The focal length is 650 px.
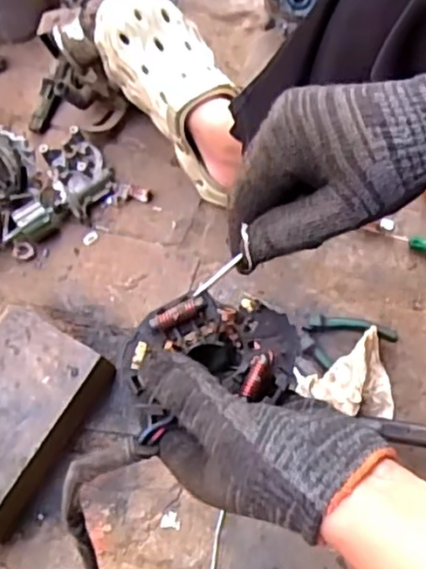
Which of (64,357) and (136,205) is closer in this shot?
(64,357)

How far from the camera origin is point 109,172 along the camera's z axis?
2.698 feet

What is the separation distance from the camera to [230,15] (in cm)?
89.3

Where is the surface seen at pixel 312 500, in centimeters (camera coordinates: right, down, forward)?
(4.6, 9.9, 28.9)

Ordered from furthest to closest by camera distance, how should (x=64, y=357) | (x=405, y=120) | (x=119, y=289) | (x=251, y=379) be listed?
1. (x=119, y=289)
2. (x=64, y=357)
3. (x=251, y=379)
4. (x=405, y=120)

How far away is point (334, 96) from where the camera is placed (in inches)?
12.53

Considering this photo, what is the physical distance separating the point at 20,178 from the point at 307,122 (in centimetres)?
56.4

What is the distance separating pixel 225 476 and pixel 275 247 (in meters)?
0.117

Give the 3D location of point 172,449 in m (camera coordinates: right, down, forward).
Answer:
(-0.019, 0.086, 0.341)

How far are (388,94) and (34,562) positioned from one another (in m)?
0.618

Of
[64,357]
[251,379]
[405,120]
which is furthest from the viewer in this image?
[64,357]

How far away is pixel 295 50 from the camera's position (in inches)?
20.91

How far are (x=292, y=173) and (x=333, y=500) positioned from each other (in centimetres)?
15.7

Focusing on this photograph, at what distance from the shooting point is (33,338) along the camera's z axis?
72.6cm

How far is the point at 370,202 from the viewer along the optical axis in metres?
0.316

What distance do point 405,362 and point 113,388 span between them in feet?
1.109

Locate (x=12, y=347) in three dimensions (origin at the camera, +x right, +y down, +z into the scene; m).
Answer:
(-0.206, 0.068, 0.727)

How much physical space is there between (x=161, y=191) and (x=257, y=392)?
0.527m

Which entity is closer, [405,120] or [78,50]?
[405,120]

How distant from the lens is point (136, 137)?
0.857m

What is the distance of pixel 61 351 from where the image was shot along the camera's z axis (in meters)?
0.719

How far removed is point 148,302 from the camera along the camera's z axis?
0.793 metres
